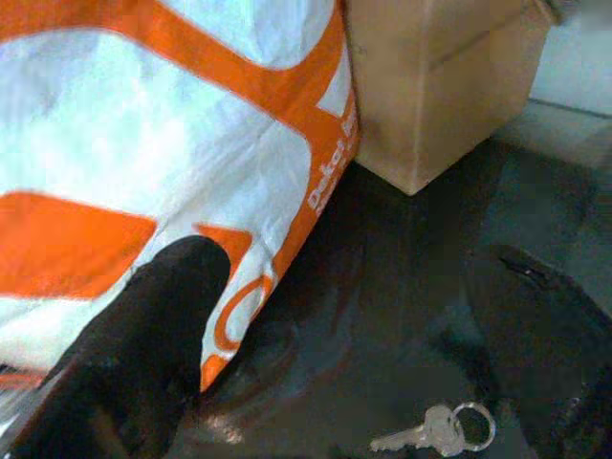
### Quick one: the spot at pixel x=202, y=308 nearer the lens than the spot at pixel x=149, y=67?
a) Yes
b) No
a

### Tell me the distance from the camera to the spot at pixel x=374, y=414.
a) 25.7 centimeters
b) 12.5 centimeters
a

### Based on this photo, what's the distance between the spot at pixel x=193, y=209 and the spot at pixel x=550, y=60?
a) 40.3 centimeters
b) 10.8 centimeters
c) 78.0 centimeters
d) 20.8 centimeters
a

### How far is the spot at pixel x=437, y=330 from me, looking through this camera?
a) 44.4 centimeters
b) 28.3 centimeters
b

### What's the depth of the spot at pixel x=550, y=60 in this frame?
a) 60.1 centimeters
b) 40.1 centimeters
b

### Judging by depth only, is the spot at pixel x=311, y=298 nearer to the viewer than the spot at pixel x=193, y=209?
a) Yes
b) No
b

